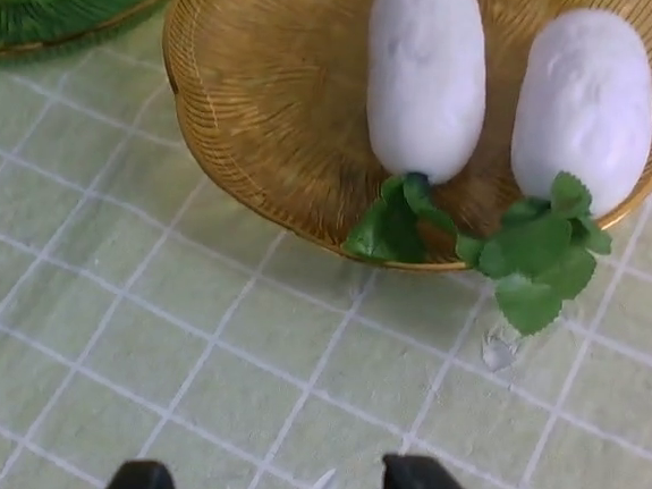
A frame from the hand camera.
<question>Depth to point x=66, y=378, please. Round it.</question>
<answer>Estimated at 0.45 meters.</answer>
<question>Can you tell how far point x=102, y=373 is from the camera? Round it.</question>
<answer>Estimated at 0.45 meters.</answer>
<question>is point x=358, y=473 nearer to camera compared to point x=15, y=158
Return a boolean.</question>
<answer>true</answer>
